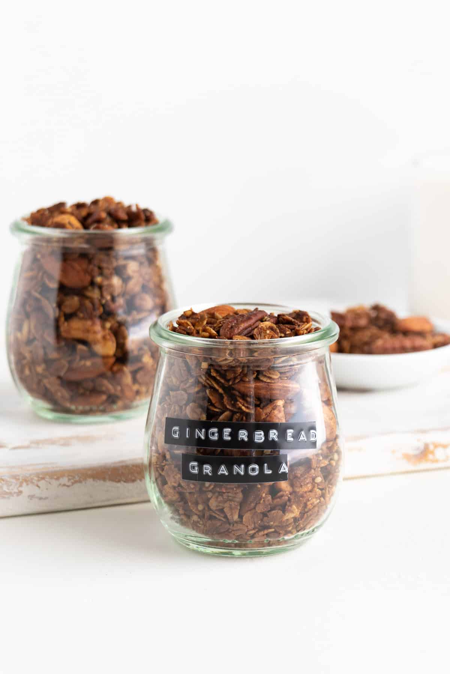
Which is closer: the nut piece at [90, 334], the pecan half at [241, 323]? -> The pecan half
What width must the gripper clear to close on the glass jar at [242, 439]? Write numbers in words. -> Seven centimetres
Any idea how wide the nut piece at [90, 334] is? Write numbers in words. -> One centimetre
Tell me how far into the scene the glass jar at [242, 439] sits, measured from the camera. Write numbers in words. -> Forty-three centimetres
